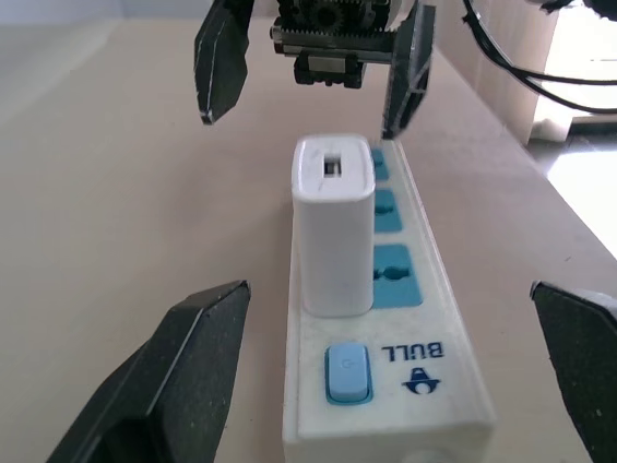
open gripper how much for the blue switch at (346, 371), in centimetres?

1.2 cm

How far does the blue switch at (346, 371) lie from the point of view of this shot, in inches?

4.7 in

